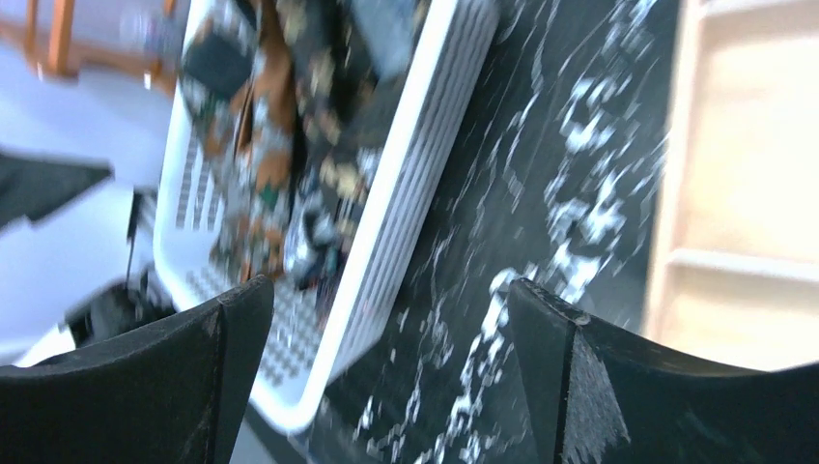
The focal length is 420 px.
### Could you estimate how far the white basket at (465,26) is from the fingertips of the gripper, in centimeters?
approx. 17 cm

